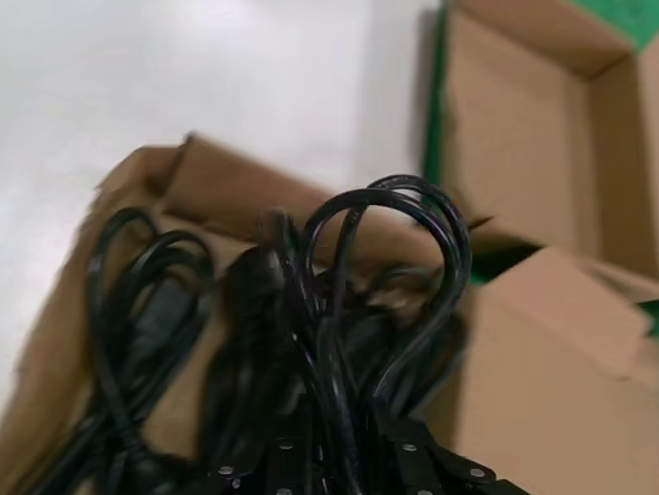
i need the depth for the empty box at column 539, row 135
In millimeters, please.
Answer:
about 462 mm
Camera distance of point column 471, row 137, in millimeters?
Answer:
about 419 mm
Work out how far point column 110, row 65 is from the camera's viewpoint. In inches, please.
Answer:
about 12.3 in
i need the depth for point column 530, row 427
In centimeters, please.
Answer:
about 34.7 cm
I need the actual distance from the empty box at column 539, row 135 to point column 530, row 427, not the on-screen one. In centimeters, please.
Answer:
about 25.4 cm
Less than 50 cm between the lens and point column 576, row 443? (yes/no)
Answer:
yes
